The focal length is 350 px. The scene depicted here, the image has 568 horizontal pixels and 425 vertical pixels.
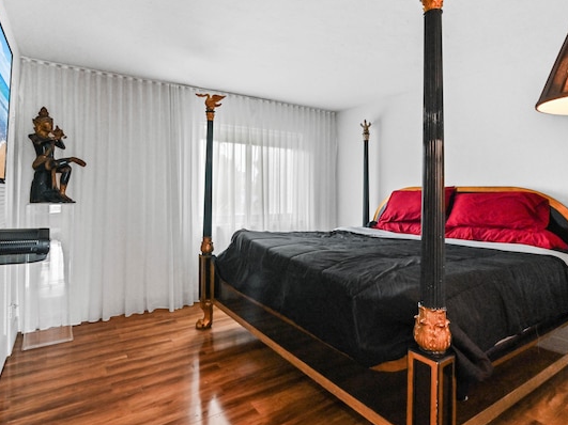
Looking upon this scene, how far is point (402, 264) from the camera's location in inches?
76.0

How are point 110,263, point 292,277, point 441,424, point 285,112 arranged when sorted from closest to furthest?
point 441,424 < point 292,277 < point 110,263 < point 285,112

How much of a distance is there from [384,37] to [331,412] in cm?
256

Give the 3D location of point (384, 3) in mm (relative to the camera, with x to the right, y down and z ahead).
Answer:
(620, -1300, 2187)

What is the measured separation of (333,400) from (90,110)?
10.3 feet

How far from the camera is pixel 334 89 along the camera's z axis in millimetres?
3906

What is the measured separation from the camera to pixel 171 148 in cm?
357

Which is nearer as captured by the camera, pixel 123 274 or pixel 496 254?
pixel 496 254

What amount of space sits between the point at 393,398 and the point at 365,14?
7.36 feet

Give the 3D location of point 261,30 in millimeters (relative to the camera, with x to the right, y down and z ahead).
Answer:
(-166, -1317, 2486)

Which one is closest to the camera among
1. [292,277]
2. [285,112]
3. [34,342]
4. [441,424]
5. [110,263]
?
[441,424]

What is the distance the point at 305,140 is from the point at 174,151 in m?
1.83

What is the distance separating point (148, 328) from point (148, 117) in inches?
80.8

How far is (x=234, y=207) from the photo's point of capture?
4096 mm

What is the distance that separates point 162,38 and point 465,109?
293cm

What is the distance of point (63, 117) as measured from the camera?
303 cm

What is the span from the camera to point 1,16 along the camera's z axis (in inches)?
79.3

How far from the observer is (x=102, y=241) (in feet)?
10.6

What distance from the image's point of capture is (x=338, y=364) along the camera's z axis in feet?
5.63

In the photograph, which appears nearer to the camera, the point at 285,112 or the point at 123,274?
the point at 123,274

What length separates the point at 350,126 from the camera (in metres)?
4.82

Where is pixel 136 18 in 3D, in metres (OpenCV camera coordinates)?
(-1.00, -1.31, 2.27)

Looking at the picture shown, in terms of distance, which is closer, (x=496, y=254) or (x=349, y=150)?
(x=496, y=254)
